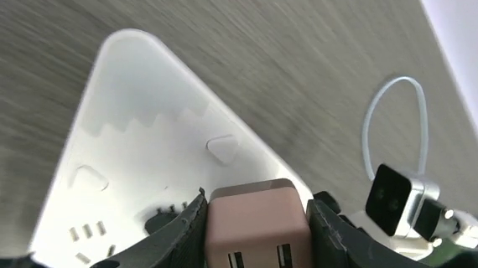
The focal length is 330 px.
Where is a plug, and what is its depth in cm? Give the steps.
Location: (257, 237)
Edges: (206, 243), (308, 227)
Apparent size = sqrt((308 - 206)^2 + (243 - 227)^2) = 103 px
Actual size ≈ 3.7 cm
Depth = focal length * actual size / apparent size = 330 * 3.7 / 103 = 11.9 cm
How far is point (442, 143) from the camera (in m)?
0.50
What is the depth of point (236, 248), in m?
0.12
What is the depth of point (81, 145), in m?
0.14
